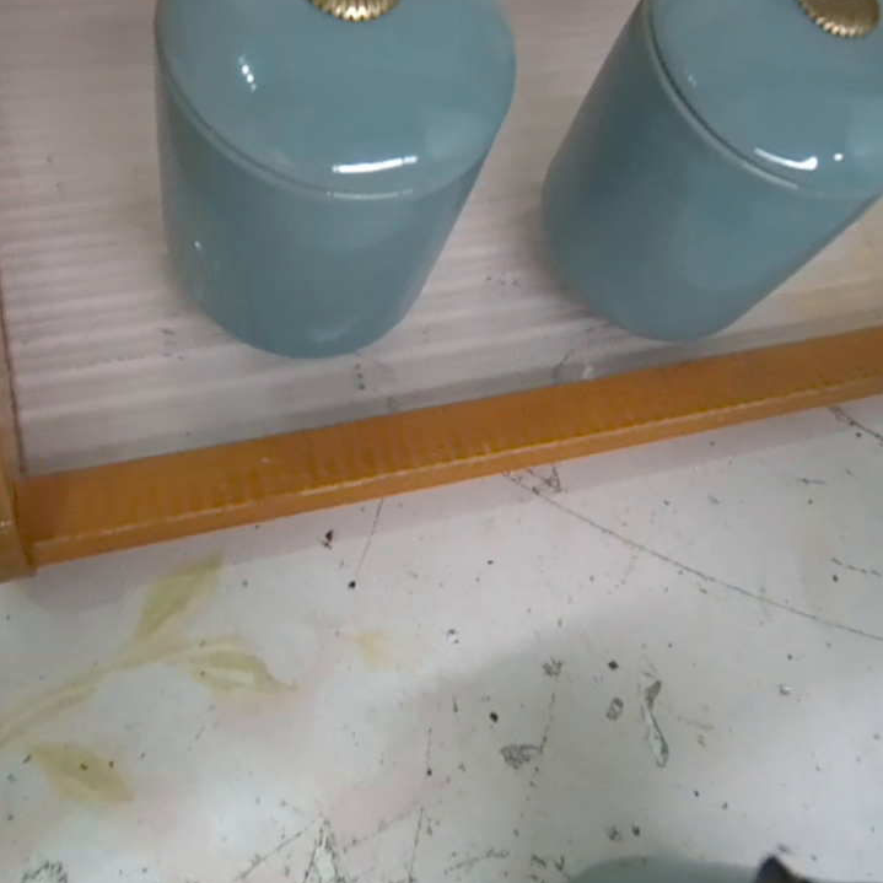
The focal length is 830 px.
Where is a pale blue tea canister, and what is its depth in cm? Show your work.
Pixel: (754, 120)
Endpoints: (630, 17), (829, 242)
Apparent size = √((829 − 630)² + (242 − 17)²) = 300 px
Physical size ≈ 7.0 cm
Depth = focal length × physical size ÷ apparent size = 830 × 7.0 ÷ 300 = 19.4 cm
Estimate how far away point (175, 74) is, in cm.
16.0
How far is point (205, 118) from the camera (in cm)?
15.9
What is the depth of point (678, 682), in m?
0.24
